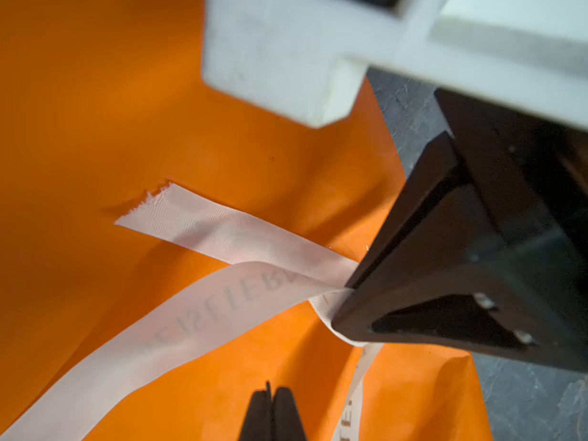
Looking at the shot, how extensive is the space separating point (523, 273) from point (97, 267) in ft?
0.50

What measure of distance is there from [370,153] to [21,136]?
0.16 meters

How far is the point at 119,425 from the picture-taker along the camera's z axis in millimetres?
139

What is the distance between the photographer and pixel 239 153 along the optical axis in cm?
15.7

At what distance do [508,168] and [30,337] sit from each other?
0.596 feet

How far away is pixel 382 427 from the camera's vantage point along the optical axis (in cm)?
17.4

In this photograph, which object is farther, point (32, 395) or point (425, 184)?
point (32, 395)

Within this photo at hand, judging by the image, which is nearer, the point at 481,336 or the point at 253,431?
the point at 253,431

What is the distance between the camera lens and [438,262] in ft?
0.27

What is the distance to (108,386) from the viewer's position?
0.14 metres

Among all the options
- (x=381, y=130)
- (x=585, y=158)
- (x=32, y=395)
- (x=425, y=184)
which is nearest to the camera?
(x=585, y=158)

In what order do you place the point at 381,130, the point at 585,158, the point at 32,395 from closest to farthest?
the point at 585,158 < the point at 32,395 < the point at 381,130

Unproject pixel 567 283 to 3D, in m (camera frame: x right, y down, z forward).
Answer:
(0.058, 0.013, 0.074)

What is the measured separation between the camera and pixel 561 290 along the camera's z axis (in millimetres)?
75

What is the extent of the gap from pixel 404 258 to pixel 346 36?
6.6 centimetres

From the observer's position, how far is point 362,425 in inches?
6.76

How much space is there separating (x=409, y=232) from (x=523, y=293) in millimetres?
35

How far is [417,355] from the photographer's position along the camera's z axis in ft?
0.60

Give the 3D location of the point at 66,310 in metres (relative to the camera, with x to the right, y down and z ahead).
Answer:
(-0.102, 0.038, 0.135)

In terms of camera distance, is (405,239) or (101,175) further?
(101,175)

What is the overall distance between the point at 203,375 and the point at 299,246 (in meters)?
0.07

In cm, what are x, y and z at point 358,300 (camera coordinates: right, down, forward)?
(2.3, 2.7, 11.8)

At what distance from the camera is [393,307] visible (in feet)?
0.35
